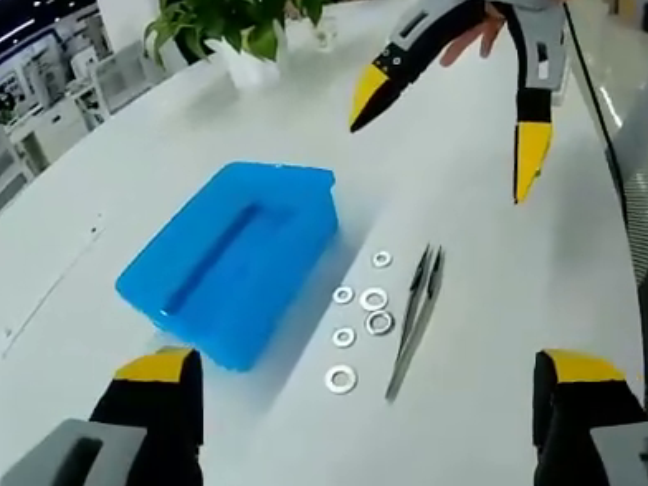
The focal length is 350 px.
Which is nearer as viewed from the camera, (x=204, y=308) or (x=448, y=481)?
(x=448, y=481)

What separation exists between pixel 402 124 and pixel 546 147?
0.26 m

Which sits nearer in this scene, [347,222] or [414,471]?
[414,471]

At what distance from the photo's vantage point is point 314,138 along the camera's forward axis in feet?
1.42

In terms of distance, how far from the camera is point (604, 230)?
0.705 feet

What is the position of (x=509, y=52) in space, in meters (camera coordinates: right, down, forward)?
(0.353, -0.362, 0.527)

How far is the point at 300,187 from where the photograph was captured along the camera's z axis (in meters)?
0.30

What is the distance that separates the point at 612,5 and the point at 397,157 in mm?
5865

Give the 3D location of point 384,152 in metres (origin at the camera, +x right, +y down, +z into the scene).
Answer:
(0.065, -0.098, 0.368)

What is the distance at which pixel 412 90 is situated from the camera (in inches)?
18.69

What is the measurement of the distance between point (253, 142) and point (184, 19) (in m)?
0.33

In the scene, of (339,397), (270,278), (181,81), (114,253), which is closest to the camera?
(339,397)

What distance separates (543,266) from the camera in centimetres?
21.5

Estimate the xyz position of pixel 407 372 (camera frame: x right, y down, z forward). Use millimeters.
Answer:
(48, 79, 195)

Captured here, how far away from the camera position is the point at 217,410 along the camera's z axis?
20.5 centimetres

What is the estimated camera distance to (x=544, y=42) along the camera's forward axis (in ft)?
0.50

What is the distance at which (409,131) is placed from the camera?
1.276 feet

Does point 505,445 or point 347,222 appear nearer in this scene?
point 505,445

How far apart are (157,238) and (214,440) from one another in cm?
16.3

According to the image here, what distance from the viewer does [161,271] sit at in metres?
0.27

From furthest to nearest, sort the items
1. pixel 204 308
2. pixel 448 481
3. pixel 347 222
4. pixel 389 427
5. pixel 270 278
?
1. pixel 347 222
2. pixel 204 308
3. pixel 270 278
4. pixel 389 427
5. pixel 448 481

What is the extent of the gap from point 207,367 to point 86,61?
11.622 ft

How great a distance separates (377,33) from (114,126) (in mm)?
753
